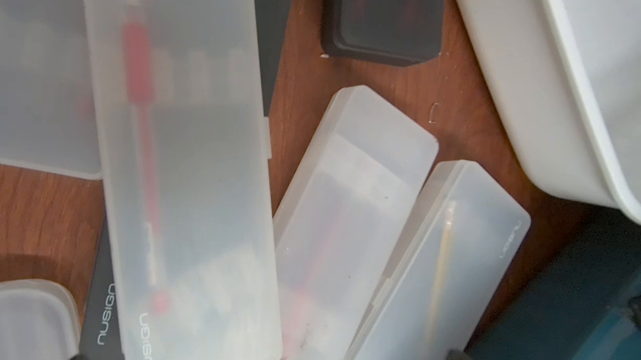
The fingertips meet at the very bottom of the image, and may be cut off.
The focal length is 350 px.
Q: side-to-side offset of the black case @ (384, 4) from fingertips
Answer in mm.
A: 66 mm to the right.
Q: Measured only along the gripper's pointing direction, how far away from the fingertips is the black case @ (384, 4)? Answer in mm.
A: 156 mm.
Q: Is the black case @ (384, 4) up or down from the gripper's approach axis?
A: Up.
